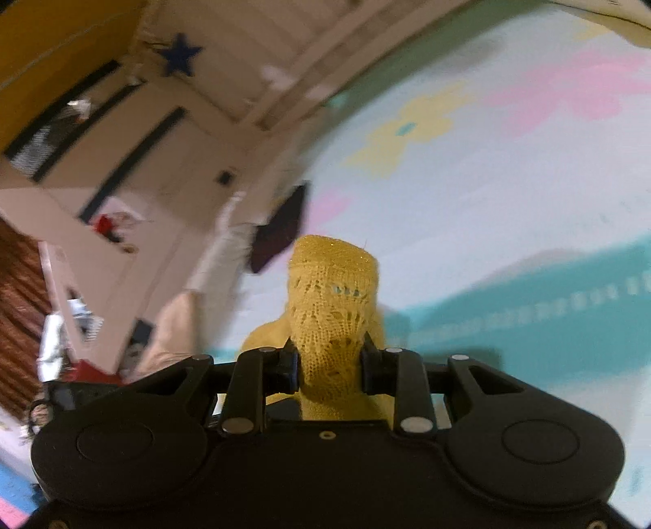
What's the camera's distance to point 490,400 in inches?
2.5 inches

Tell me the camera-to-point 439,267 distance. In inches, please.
12.8 inches

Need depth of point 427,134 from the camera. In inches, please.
19.1 inches

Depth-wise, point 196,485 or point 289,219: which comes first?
Point 196,485

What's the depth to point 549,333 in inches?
7.5 inches

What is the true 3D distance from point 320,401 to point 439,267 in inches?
9.9 inches

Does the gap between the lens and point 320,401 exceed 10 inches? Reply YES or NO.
NO

